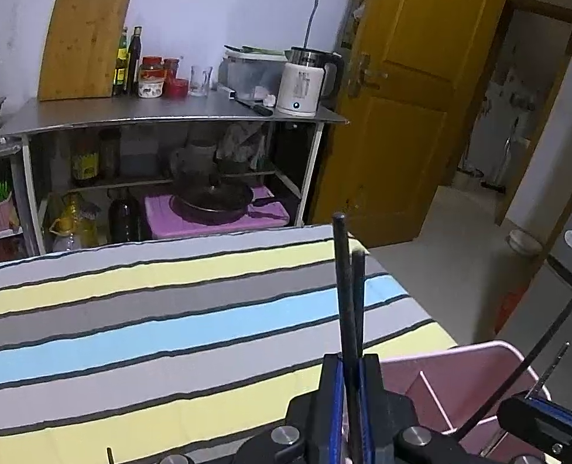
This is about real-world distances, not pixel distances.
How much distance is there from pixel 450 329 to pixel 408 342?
124.3 cm

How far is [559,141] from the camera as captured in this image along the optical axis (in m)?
2.093

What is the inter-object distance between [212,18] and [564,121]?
8.131ft

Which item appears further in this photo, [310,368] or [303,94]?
[303,94]

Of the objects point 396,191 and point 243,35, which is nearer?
point 243,35

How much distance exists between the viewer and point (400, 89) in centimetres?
142.7

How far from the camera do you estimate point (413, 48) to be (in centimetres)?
133.4

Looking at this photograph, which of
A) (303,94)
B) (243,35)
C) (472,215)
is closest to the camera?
(303,94)

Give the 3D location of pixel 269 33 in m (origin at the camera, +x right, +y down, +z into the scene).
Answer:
(-0.107, -0.873, 1.410)

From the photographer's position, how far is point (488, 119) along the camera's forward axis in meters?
3.108

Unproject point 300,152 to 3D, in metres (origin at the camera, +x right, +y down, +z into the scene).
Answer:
(0.054, -0.333, 1.481)

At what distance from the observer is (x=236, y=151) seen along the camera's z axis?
4.766ft

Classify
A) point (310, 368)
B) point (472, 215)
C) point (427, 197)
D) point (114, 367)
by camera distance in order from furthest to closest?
point (472, 215)
point (427, 197)
point (310, 368)
point (114, 367)

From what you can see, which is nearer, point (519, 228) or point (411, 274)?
point (411, 274)

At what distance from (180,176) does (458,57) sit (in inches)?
54.33

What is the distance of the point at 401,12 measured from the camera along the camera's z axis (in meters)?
1.205

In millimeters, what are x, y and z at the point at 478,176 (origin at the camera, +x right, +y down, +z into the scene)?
(1943, -616, 3304)

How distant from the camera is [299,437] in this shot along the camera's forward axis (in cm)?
7.6

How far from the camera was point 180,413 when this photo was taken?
27.8cm

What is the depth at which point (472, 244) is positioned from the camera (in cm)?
220.7

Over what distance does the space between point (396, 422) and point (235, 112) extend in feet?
3.804

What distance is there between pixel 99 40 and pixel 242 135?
2.355 ft

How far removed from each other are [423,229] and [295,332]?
207.8cm
